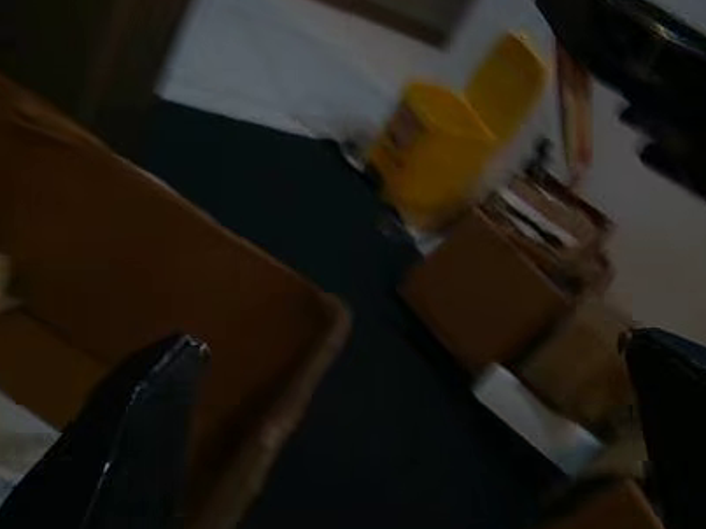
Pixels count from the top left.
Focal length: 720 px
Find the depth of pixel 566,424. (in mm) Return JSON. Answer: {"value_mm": 1197}
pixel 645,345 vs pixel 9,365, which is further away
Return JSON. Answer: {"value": "pixel 9,365"}
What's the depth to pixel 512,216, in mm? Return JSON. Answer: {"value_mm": 1258}
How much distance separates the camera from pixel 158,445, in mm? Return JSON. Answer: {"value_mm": 88}
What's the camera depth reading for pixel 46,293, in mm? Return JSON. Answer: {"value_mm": 541}
